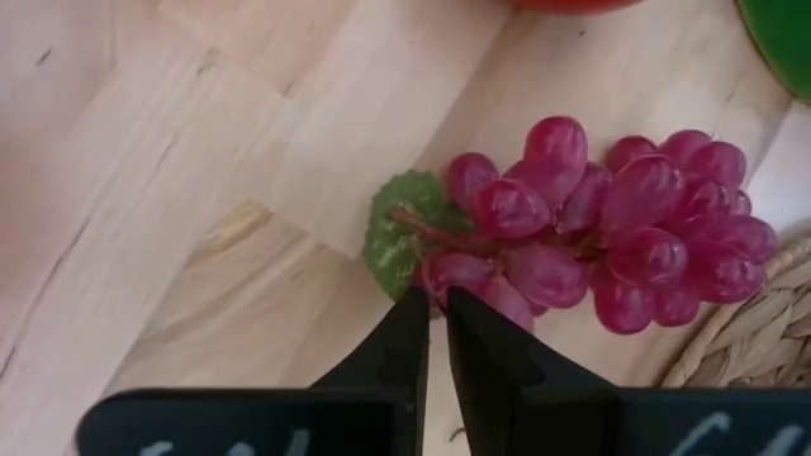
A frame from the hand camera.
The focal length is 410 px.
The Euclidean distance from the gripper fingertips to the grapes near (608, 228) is 4.9 centimeters.
